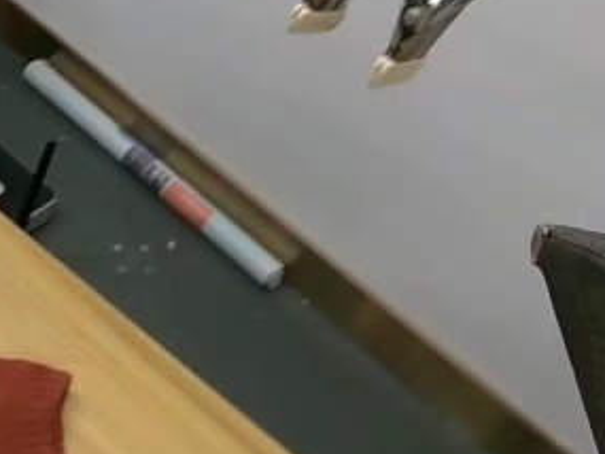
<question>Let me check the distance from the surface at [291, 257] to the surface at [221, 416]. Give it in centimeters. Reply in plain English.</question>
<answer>About 93.5 centimeters.</answer>
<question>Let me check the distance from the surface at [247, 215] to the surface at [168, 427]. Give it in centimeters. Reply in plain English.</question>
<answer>About 97.6 centimeters.</answer>
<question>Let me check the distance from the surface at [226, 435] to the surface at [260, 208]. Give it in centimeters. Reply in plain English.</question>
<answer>About 94.8 centimeters.</answer>
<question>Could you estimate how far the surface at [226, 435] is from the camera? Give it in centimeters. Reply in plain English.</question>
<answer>About 39.6 centimeters from the camera.</answer>
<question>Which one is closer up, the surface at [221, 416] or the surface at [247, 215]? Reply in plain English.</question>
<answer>The surface at [221, 416] is nearer.</answer>
